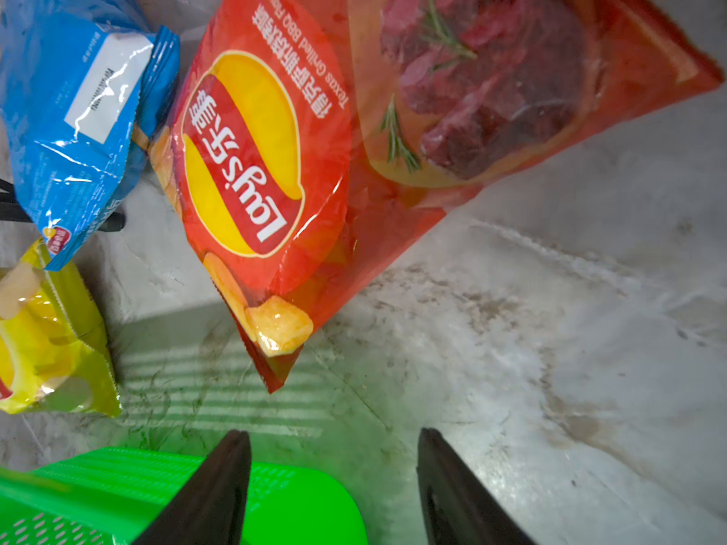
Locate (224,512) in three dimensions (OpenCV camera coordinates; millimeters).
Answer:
(-35, 56, 73)

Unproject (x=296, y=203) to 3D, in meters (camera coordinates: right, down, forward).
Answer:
(-0.026, -0.025, 0.116)

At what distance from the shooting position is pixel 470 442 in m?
0.167

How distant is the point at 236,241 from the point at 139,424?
0.861ft

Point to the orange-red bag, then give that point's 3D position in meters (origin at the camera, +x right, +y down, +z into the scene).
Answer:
(264,155), at (-0.040, -0.043, 0.118)

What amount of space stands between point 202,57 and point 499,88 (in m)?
0.123

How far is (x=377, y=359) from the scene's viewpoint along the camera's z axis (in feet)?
0.597

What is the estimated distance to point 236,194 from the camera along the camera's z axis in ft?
0.428

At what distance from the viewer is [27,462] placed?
1.295 ft

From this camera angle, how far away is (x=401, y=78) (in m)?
0.095

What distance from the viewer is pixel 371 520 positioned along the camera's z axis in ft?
0.628

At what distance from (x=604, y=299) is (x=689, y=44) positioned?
0.281 feet

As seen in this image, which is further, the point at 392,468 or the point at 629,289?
the point at 392,468

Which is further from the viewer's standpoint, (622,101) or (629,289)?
(629,289)

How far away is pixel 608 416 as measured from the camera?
145mm

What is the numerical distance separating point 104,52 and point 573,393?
0.278 m

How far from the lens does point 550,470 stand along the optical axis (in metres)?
0.154

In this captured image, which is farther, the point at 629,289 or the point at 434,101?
the point at 629,289
